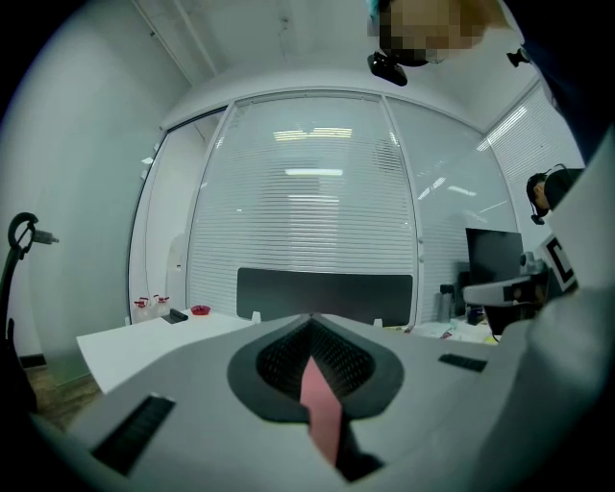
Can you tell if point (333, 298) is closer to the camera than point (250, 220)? Yes.
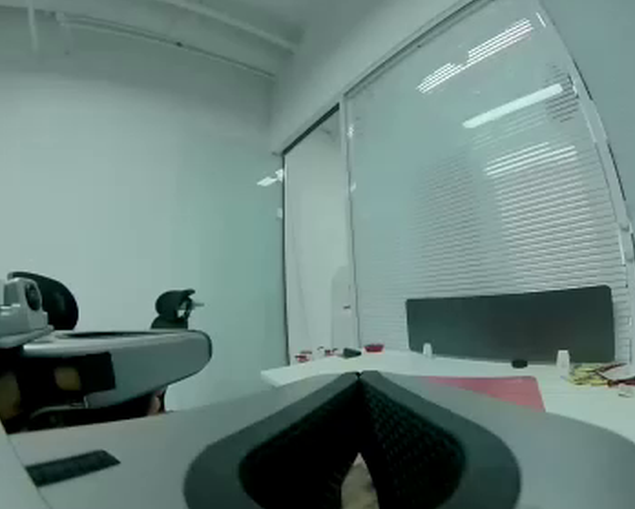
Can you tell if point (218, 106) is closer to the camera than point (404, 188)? No.
